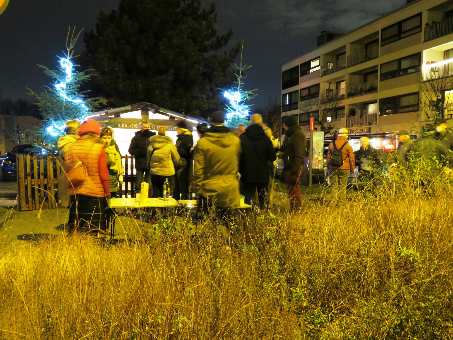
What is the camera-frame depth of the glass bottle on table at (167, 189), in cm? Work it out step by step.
Edge pixels: (166, 178), (166, 199)
Real size across the view: about 34.7 cm
Size in pixels = 199 - 178 = 21 px
Focal length: about 360 px
Depth = focal length * real size / size in pixels = 360 * 34.7 / 21 = 594.9 cm
